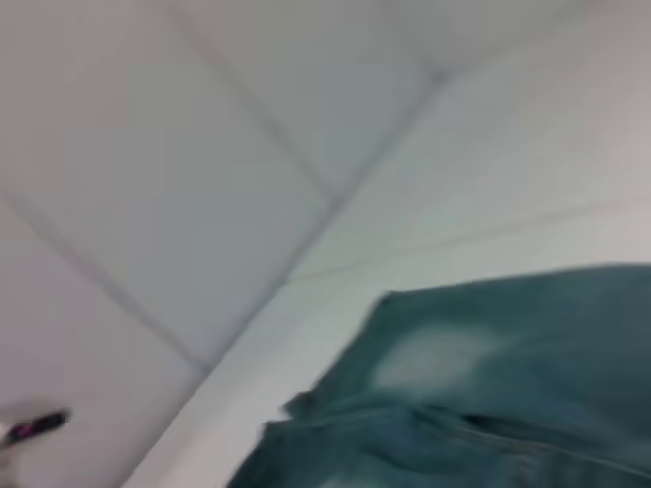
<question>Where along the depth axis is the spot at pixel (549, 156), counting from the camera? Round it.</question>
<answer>73 centimeters</answer>
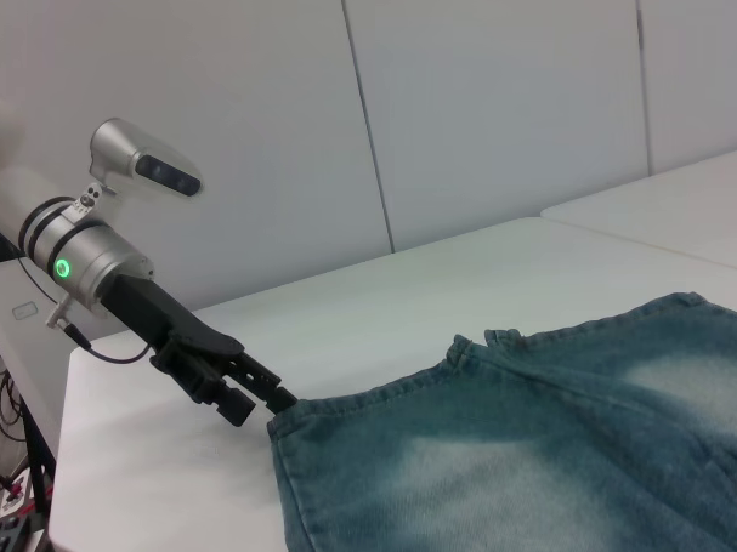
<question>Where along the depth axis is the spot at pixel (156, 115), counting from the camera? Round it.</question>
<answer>86 centimeters</answer>
